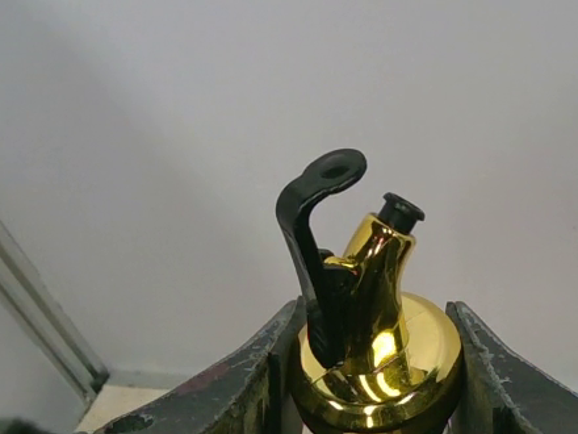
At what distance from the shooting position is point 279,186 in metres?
0.474

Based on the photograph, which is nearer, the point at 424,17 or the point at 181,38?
the point at 424,17

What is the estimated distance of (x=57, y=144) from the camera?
520mm

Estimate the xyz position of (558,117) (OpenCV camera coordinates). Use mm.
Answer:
(183, -68, 362)

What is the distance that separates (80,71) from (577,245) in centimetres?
40.5

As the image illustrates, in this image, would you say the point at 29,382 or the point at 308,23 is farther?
the point at 29,382

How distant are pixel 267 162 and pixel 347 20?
13.5 centimetres

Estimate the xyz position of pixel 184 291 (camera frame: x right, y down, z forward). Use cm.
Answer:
(-10.1, 7.5, 59.3)

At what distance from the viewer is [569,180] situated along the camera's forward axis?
1.268ft

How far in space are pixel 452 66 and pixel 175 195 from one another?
265 mm

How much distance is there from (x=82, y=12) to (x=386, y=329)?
399mm

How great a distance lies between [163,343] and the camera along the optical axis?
26.03 inches

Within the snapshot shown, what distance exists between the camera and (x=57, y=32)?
451 millimetres

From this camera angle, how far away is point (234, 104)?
1.442ft

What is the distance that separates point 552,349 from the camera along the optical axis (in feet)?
1.607

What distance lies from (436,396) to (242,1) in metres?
0.339

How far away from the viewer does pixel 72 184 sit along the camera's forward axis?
1.787 feet

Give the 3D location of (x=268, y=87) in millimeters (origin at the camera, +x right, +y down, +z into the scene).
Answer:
(-13, -93, 422)

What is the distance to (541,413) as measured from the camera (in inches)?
2.86

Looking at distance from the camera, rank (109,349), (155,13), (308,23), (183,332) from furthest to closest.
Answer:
(109,349), (183,332), (155,13), (308,23)

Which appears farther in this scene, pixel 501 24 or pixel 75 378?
pixel 75 378

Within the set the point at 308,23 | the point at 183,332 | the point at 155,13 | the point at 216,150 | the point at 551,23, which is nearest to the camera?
the point at 551,23

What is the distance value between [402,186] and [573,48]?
159mm
